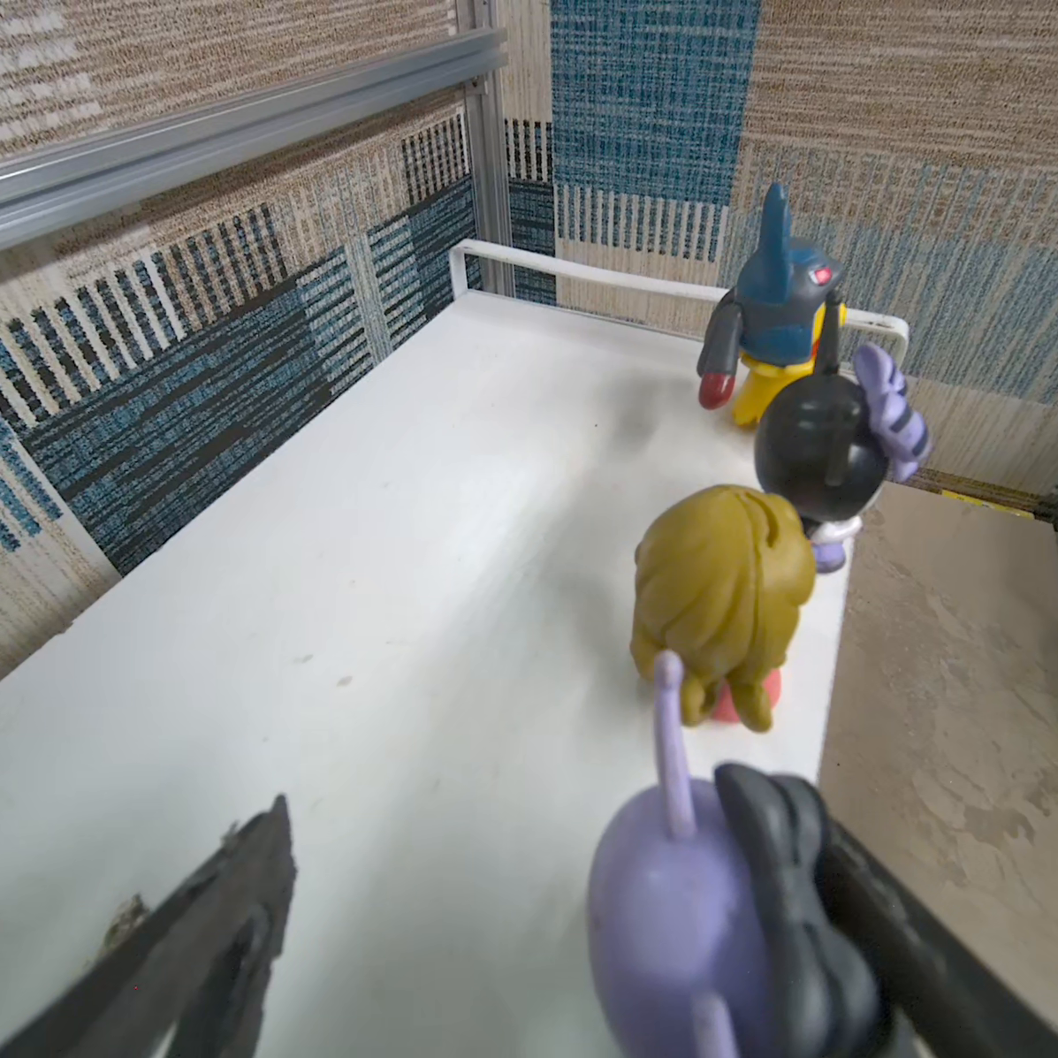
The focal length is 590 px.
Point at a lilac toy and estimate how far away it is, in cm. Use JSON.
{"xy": [674, 925], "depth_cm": 7.1}
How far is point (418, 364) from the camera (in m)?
0.260
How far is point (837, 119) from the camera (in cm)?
56.1
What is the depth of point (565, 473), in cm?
20.8
